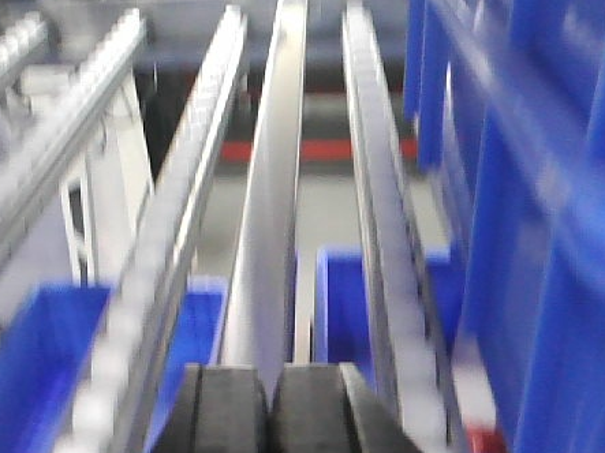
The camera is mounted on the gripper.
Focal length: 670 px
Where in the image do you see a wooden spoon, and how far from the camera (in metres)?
Not in this picture.
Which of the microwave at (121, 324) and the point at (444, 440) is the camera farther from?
Not in the image.
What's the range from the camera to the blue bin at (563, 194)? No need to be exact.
0.21 m.
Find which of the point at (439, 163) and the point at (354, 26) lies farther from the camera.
The point at (354, 26).
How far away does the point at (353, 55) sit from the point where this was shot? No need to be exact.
0.78 m.
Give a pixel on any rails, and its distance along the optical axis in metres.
(271, 194), 0.52 m
